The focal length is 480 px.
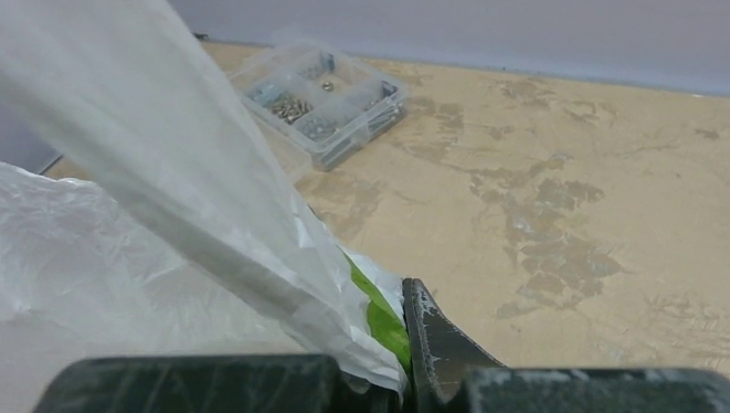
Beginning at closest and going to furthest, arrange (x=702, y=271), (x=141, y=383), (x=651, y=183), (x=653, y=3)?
(x=141, y=383), (x=702, y=271), (x=651, y=183), (x=653, y=3)

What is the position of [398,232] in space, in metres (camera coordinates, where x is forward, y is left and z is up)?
(0.444, -0.031, -0.024)

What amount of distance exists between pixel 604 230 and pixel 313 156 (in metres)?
0.29

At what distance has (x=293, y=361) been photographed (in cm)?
3.5

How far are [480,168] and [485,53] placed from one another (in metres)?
0.21

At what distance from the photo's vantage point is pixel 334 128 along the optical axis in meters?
0.53

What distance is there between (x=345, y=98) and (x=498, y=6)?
21.5 cm

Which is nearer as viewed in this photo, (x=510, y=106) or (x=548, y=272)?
(x=548, y=272)

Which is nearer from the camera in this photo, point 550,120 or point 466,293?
point 466,293

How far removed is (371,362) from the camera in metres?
0.08

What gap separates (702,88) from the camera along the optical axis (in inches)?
20.94

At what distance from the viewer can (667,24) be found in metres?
0.50

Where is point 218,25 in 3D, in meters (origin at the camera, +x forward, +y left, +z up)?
(0.757, 0.223, 0.277)

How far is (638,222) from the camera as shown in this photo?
1.340ft

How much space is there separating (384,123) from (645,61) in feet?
1.05

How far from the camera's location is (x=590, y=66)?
0.57 metres

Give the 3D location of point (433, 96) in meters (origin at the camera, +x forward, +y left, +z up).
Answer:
(0.576, -0.084, 0.133)

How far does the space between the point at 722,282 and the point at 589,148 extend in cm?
18.0

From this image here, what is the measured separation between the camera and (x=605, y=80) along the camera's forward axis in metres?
0.57

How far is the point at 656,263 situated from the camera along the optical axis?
379mm

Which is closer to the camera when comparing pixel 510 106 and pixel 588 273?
pixel 588 273

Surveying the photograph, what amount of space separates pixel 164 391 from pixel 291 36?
735 millimetres

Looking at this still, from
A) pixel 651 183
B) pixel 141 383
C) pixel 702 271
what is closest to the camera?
pixel 141 383
